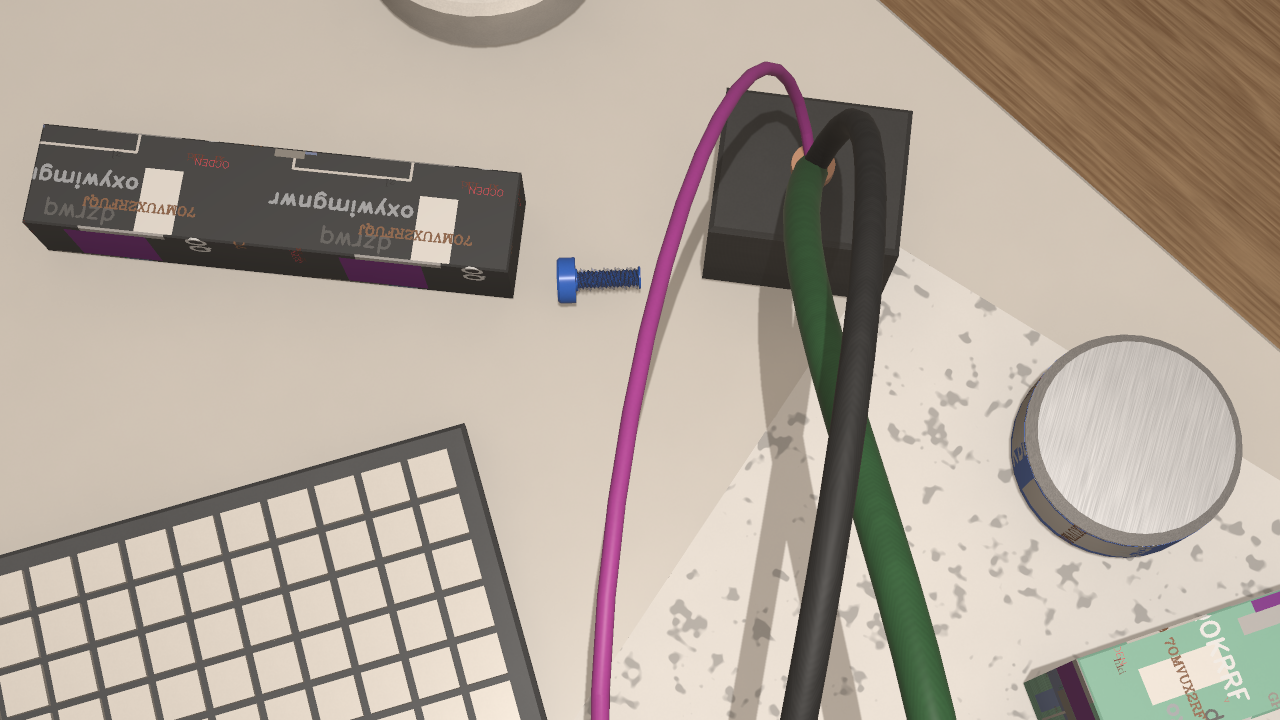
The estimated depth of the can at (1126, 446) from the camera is 68 centimeters.
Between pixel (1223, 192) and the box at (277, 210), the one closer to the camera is the box at (277, 210).
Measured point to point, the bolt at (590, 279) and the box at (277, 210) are 13 centimeters apart.
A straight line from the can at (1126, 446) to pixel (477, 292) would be 27 centimeters long.
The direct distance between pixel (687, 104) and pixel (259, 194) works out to 19 centimeters.
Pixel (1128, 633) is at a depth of 69 centimeters.
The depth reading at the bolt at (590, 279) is 72 centimeters.
